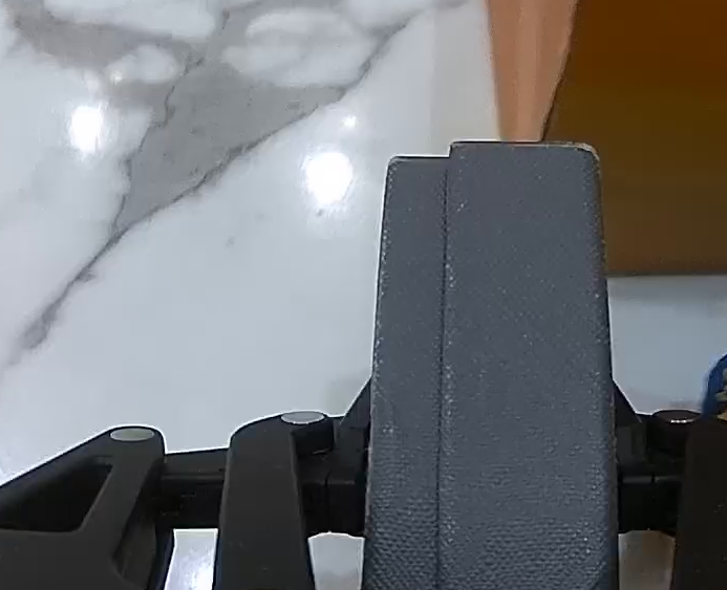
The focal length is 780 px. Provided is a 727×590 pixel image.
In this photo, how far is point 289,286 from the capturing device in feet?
0.730

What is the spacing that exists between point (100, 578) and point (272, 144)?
193 mm

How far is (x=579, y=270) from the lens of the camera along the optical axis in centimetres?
10.4

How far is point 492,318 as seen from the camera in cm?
10.3

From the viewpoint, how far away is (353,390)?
207 millimetres

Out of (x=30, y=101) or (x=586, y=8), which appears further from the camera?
(x=30, y=101)

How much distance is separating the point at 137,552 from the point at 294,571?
0.074ft

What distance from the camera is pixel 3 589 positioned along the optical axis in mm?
66

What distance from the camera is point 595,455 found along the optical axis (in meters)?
0.093

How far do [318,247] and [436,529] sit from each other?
0.142 metres

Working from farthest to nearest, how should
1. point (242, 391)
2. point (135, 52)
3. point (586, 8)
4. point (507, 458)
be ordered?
point (135, 52) > point (242, 391) > point (586, 8) > point (507, 458)

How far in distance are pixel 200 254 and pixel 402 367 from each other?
137 mm

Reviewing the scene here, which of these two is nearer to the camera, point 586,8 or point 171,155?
point 586,8

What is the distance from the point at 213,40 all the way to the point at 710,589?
0.255 meters

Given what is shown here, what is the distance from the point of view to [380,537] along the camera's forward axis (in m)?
0.097

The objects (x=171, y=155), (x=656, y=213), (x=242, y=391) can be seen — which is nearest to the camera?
(x=656, y=213)

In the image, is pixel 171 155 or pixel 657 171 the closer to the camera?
pixel 657 171

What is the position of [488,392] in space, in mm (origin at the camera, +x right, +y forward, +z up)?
(16, 99, -13)

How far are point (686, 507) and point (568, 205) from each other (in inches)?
1.89

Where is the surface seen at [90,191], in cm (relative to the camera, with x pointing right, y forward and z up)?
(-8.9, 24.2, 3.1)

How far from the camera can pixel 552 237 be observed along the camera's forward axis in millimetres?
107

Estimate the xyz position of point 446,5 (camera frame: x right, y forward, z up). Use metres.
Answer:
(0.029, 0.276, 0.107)

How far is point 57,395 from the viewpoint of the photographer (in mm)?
209
